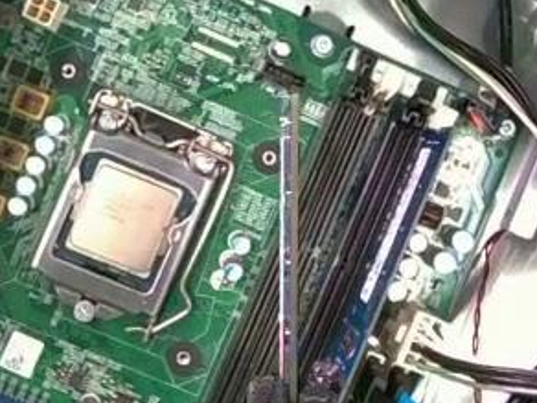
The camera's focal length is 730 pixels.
Is the processor socket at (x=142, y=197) lost if only the right half of the frame is kept?
Yes

Would the processor socket be on the right or left hand side of a person looking over the camera's shoulder?
Left

